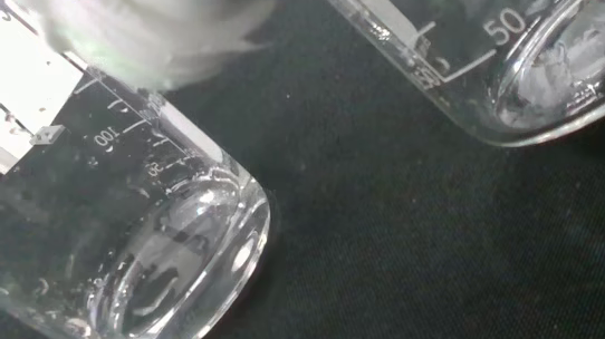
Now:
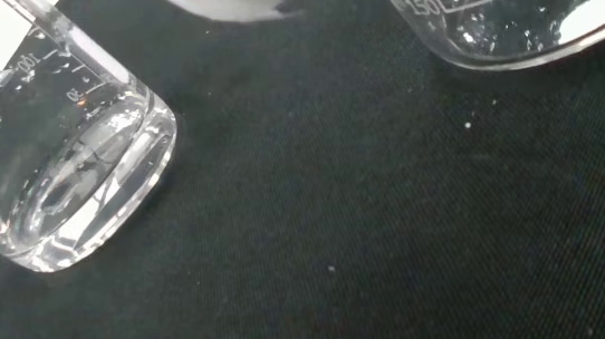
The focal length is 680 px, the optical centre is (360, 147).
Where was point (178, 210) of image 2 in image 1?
[286, 310]
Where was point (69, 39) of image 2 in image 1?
[162, 117]
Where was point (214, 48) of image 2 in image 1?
[299, 114]
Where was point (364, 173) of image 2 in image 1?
[535, 285]
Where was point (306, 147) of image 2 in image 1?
[443, 243]
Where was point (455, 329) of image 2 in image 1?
out of view
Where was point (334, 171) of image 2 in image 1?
[490, 278]
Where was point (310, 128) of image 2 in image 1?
[444, 219]
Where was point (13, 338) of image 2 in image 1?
out of view
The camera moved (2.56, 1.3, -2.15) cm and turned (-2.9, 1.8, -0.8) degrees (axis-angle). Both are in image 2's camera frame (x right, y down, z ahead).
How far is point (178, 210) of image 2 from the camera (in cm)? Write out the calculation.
In image 1: (286, 310)
Lens distortion: small
With the camera's turn undone = (286, 310) rotated by (2.9, -1.8, 0.8) degrees = (263, 273)
Shift in x = 263 − 178 = 85 px
Pixels from centre = 263 − 360 = -97 px
Depth = (focal length × move right − pixels from centre × move ahead) / shift = (680 × 2.56 − (-97) × (-2.15)) / 85 = (1740.8 − 208.55) / 85 = 1532.25 / 85 = 18.0 cm
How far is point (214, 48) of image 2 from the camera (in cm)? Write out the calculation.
In image 1: (299, 114)
Lens distortion: small
With the camera's turn undone = (299, 114) rotated by (2.9, -1.8, 0.8) degrees = (278, 78)
Shift in x = 278 − 214 = 64 px
Pixels from centre = 278 − 360 = -82 px
Depth = (focal length × move right − pixels from centre × move ahead) / shift = (680 × 2.56 − (-82) × (-2.15)) / 64 = (1740.8 − 176.3) / 64 = 1564.5 / 64 = 24.4 cm
